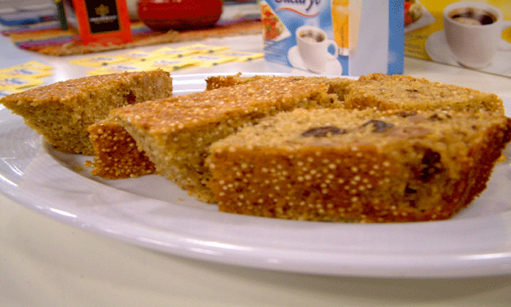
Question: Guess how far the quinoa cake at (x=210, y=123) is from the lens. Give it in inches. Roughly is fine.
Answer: The depth is 9 inches.

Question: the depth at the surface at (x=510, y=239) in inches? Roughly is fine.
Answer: Its depth is about 7 inches.

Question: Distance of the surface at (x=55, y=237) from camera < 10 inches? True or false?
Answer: True.

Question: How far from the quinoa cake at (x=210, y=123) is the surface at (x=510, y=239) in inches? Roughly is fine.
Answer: Around 4 inches, point to point.

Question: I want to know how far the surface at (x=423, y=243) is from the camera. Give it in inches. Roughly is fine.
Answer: It's roughly 7 inches from the lens.

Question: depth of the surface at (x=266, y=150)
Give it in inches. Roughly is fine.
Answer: Roughly 8 inches.

